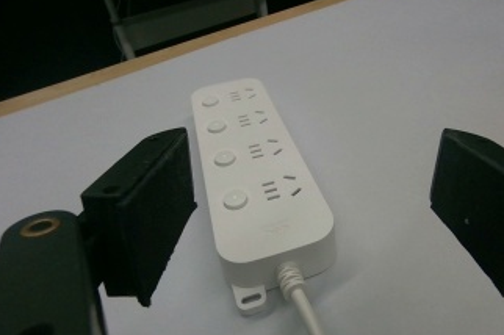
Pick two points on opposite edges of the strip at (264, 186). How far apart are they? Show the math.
Physical size ≈ 6.8 cm
Edge pixels: (209, 207), (309, 171)
Size in pixels = √((309 − 209)² + (207 − 171)²) = 106 px
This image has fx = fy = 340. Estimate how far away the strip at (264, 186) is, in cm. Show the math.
Distance from the camera = focal length × physical size ÷ size in pixels = 340 × 6.8 ÷ 106 = 21.8 cm
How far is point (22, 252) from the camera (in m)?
0.062
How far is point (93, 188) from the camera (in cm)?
7.4
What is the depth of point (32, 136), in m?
0.354
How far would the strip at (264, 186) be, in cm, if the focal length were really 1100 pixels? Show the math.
Distance from the camera = focal length × physical size ÷ size in pixels = 1100 × 6.8 ÷ 106 = 70.6 cm
